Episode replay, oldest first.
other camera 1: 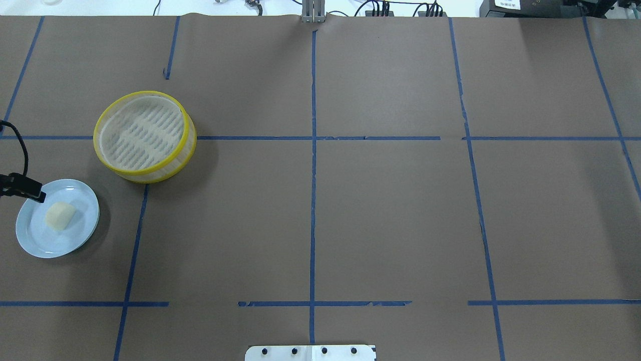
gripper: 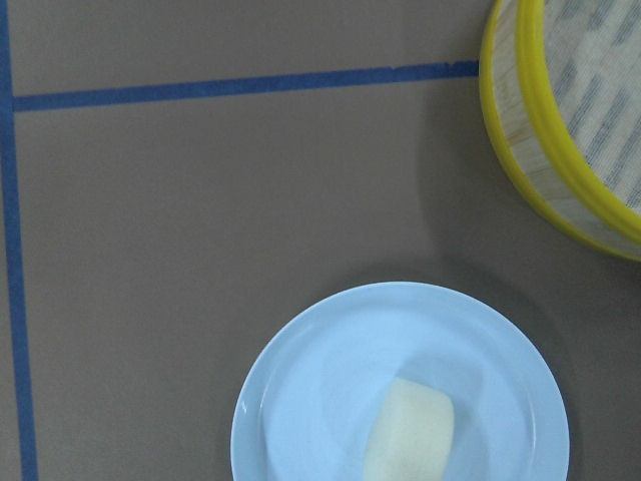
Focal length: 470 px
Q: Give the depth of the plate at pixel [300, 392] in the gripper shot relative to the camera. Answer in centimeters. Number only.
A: 27.0
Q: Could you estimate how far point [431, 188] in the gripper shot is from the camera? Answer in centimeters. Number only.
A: 27.1
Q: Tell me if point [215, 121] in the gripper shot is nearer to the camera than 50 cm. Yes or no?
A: yes
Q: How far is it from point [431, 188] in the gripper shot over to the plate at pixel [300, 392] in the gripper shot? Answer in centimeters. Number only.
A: 14.0
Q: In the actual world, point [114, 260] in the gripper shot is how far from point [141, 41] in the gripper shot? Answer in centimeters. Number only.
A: 13.0
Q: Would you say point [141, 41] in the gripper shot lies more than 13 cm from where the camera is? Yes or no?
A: yes
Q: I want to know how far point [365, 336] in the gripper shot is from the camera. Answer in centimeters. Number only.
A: 26.9
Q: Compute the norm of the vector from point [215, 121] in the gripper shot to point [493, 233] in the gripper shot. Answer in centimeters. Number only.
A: 17.5
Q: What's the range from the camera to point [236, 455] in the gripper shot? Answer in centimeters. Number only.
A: 25.4
